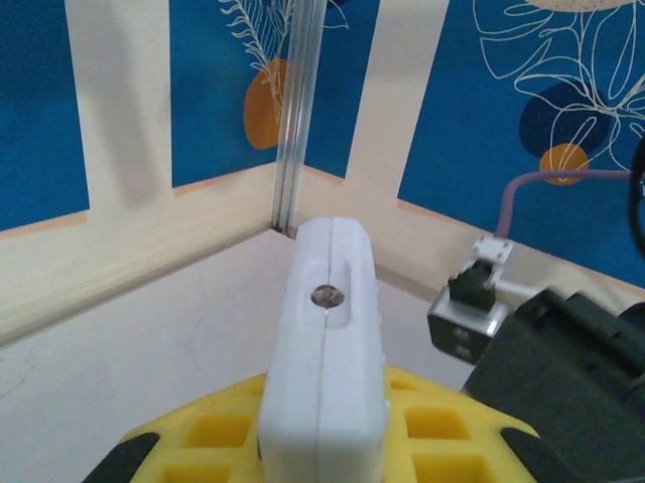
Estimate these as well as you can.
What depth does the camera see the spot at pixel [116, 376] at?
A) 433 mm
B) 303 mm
A) 433 mm
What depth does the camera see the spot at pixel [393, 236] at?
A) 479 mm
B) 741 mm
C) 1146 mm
B) 741 mm
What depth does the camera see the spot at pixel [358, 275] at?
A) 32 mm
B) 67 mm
B) 67 mm
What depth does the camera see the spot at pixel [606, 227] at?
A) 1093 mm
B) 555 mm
B) 555 mm
